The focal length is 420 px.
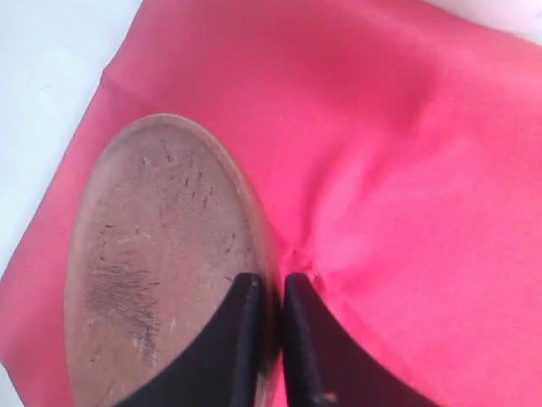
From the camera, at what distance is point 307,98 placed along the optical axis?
218 mm

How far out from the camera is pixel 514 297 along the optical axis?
0.547ft

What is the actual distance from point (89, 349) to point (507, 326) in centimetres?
17.0

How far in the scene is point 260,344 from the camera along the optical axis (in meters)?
0.10

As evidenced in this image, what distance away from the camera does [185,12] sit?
0.887ft

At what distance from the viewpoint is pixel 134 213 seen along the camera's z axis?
17.1 cm

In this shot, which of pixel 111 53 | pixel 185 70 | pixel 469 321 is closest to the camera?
pixel 469 321

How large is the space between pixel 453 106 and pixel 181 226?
12.3 cm

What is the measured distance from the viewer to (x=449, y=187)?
18.2cm

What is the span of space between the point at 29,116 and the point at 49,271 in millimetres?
159

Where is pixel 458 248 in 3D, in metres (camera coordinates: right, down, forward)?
(0.078, 0.018, 0.179)

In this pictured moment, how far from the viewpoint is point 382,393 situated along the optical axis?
0.216 feet

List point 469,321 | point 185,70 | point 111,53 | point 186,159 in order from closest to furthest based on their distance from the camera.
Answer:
point 186,159 → point 469,321 → point 185,70 → point 111,53

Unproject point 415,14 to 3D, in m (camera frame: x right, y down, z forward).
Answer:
(0.064, -0.084, 0.186)

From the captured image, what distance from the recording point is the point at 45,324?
34.3cm

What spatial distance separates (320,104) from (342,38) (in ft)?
0.11

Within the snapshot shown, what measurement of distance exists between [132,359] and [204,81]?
16.6cm

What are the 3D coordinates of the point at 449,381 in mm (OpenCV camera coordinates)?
(73, 73, 178)

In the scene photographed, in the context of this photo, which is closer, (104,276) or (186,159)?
(186,159)

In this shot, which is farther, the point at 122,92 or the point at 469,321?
the point at 122,92

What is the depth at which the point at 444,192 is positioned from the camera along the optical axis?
182 millimetres

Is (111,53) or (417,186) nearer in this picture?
(417,186)

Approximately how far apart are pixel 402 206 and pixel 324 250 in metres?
0.04
